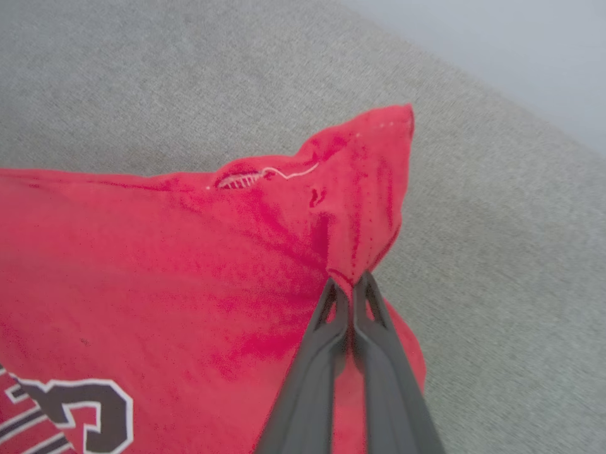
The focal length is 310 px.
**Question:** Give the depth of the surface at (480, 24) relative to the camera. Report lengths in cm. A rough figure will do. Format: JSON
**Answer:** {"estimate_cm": 29}

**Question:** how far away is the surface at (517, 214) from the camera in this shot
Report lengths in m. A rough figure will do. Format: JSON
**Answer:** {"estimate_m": 0.19}

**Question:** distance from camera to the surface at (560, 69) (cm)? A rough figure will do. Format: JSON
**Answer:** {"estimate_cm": 28}

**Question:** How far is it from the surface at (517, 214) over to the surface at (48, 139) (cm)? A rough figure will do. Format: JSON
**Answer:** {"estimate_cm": 35}

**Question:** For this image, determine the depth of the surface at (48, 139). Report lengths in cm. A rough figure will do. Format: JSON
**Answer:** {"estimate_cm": 25}

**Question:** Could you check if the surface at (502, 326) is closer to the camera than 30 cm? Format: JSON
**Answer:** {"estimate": true}

